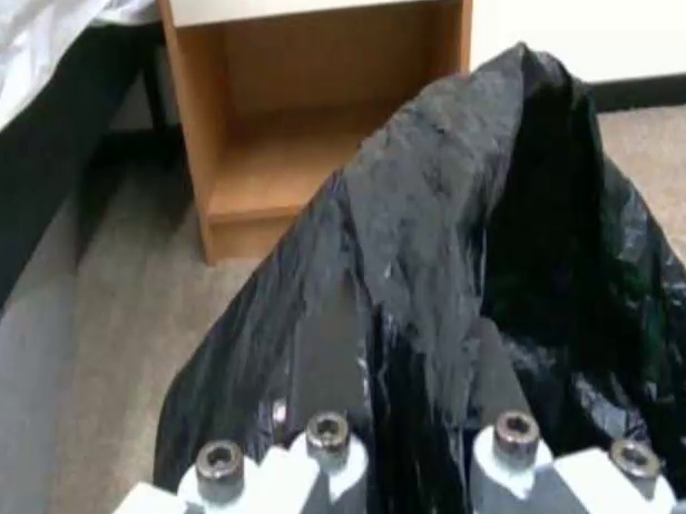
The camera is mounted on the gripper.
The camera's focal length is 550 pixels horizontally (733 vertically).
(1) the depth at pixel (128, 267) (centimeters)?
Solution: Roughly 86.5 cm.
(2) Is pixel (498, 33) further back in the scene than pixel (463, 111)?
Solution: Yes
(3) Where along the depth axis is pixel (413, 384), counting from the camera (centimeters)?
Solution: The depth is 10.9 cm.
(4) Taking 26 cm as the threshold, is pixel (398, 256) beyond it from the camera?
Solution: No
(5) Looking at this photo, what's the depth of pixel (31, 423) (centimeters)?
Solution: 54.2 cm, roughly.
(6) Let me know the depth of pixel (562, 490). (Unit: centimeters)
Solution: It's 8.0 cm away.
